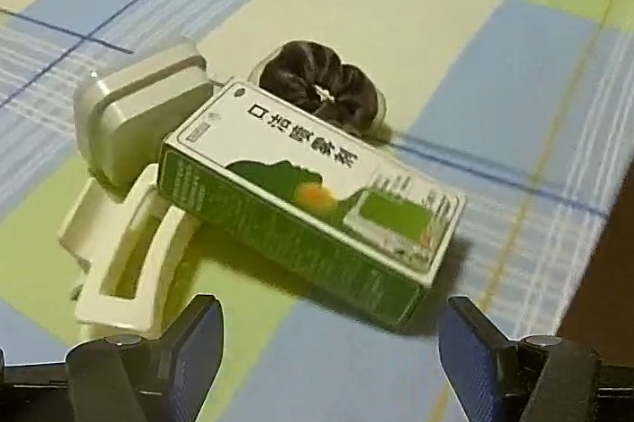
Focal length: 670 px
- Measure the width of the green box from the image. In centimetres, please. Return JSON.
- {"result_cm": 6.0}
- Let me know the length of the green box. In centimetres, please. Return JSON.
- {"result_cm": 11.2}
- What's the distance from my viewpoint to the green box? In centimetres, please. Return JSON.
- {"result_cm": 25.1}
